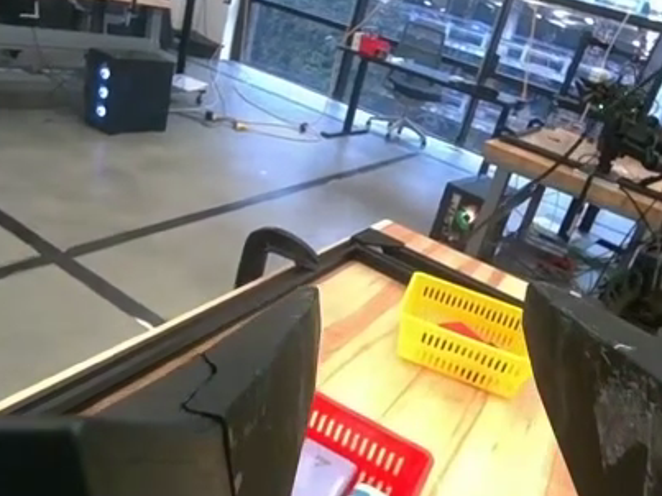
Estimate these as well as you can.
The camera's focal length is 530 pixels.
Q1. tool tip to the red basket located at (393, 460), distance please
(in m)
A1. around 0.307 m

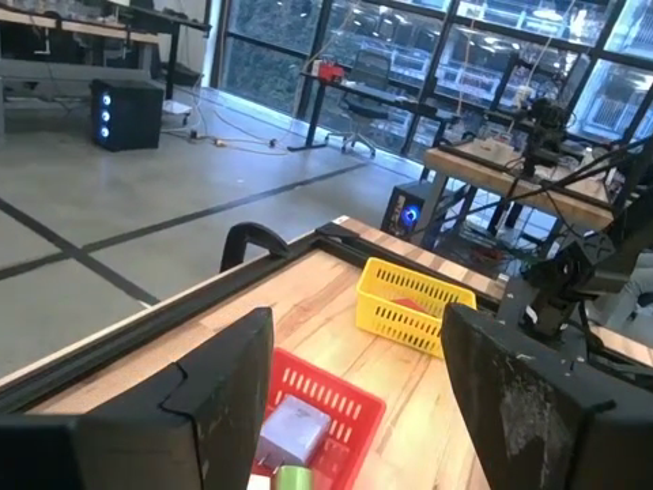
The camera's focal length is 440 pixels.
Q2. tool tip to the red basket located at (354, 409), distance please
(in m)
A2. around 0.295 m

